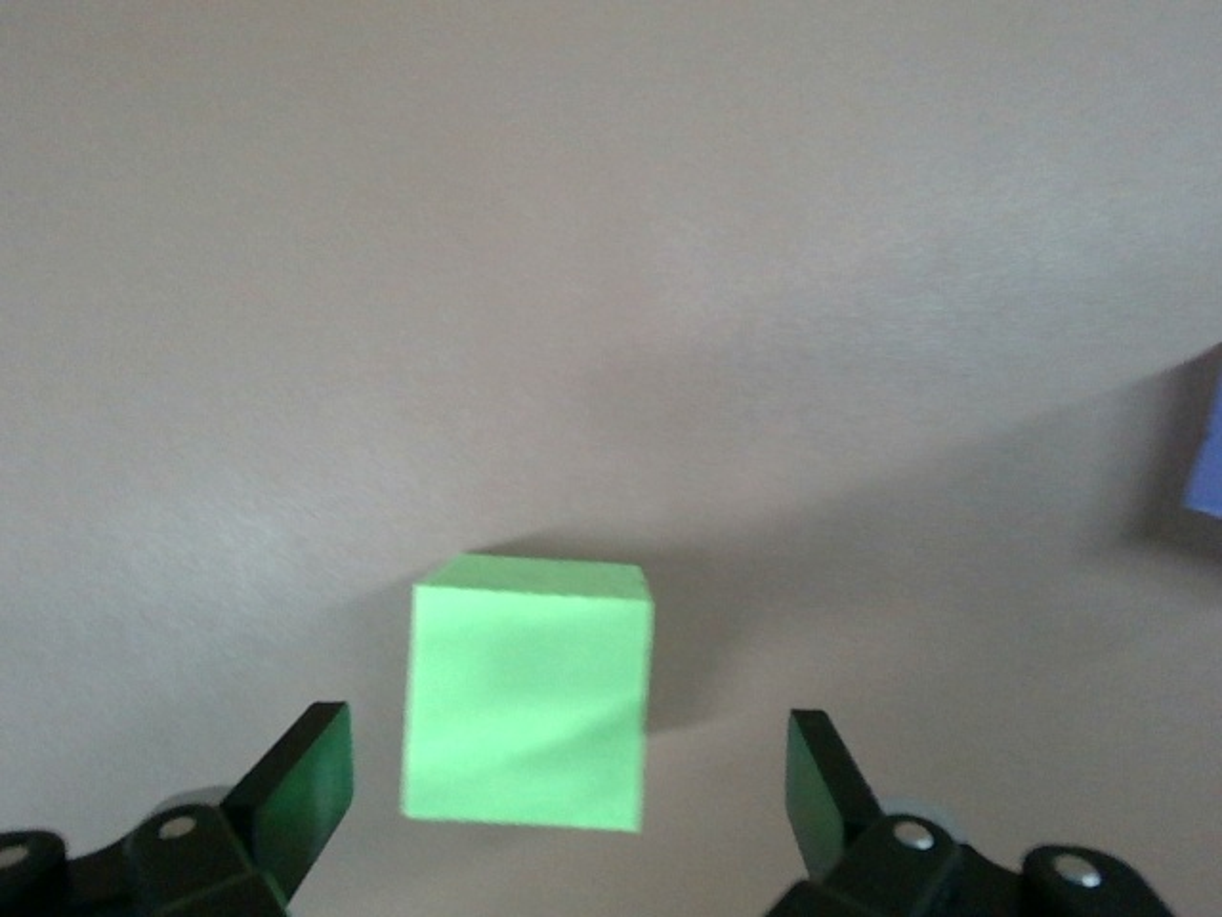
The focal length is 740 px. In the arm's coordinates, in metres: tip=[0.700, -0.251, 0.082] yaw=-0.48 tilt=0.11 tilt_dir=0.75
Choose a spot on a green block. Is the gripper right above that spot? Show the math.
Green block: at (527, 673)
Going straight down, the gripper lands at: (573, 713)
Offset right in the image ≈ -0.011 m
Offset up in the image ≈ 0.011 m
Image right, in the arm's axes = (cos(yaw), sin(yaw)) = (cos(-0.48), sin(-0.48)) = (0.887, -0.462)
Image up, in the arm's axes = (-sin(yaw), cos(yaw)) = (0.462, 0.887)
Move = offset right × image right + offset up × image up = -0.011 × (0.887, -0.462) + 0.011 × (0.462, 0.887) = (-0.005, 0.015) m
New position = tip + move = (0.700, -0.251) + (-0.005, 0.015) = (0.695, -0.236) m
Distance to move = √((-0.005)² + 0.015²) = 0.016 m
Lined up (within 0.02 m)? 0.016 < 0.02, so yes
